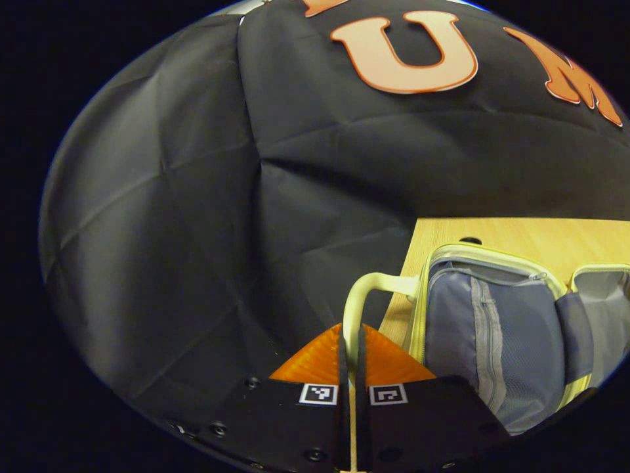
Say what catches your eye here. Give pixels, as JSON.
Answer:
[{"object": "suitcase", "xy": [489, 329]}, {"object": "light wooden desk", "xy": [555, 240]}, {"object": "zipped mesh pocket", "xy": [509, 348]}]

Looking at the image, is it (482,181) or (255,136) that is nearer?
(482,181)

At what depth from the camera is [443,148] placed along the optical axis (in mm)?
392

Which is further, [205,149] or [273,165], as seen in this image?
[273,165]

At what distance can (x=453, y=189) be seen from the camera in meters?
0.450

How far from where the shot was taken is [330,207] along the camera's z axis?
0.596 m

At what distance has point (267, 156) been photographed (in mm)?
572

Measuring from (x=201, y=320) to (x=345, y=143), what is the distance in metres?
0.626

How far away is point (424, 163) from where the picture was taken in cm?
44.2

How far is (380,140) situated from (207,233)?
0.495 metres

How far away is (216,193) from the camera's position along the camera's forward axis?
473mm

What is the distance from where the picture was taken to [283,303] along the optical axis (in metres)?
0.597

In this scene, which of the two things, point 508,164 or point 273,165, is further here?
point 273,165

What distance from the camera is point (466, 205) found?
45.9 cm

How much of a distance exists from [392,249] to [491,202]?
0.343 m

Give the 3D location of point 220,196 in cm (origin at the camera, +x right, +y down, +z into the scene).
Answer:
(-24.3, -11.4, 48.2)

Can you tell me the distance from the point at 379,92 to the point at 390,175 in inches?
10.09

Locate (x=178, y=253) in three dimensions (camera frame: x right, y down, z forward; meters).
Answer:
(-0.314, 0.040, 0.401)
